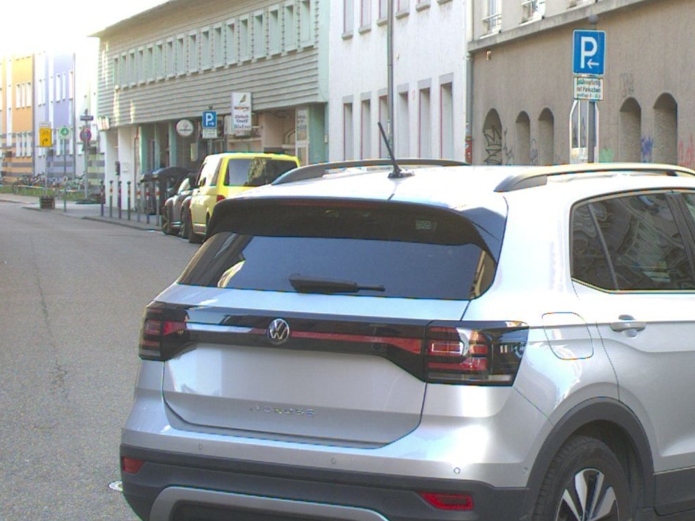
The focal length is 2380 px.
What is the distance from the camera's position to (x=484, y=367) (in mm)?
7454

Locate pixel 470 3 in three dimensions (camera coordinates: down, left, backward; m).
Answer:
(-4.42, -2.13, -41.07)

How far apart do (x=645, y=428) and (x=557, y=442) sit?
449 millimetres

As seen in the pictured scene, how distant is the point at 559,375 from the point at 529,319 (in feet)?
0.69

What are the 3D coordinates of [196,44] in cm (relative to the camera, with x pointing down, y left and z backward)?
(-655, 461, -7320)

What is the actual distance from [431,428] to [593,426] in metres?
0.64

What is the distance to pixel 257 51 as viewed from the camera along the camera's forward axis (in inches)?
2546

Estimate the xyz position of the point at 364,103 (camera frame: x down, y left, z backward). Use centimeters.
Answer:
(-348, -36, -5301)

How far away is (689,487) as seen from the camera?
28.1 feet

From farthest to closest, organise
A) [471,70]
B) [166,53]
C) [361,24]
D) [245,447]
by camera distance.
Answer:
[166,53], [361,24], [471,70], [245,447]

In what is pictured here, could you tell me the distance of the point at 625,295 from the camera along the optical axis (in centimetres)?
838

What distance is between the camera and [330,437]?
7.95 metres

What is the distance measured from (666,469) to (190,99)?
66567 millimetres

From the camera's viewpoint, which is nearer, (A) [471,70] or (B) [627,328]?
(B) [627,328]

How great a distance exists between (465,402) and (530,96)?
28.5 metres

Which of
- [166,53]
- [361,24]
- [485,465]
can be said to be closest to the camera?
[485,465]

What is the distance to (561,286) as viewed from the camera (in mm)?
8076

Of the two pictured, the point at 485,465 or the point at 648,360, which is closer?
the point at 485,465

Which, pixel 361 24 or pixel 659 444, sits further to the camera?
pixel 361 24

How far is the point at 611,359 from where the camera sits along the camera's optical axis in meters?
8.12

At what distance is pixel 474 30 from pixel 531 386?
33.1m

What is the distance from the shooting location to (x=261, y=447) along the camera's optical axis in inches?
318

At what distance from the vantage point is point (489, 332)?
7.76m
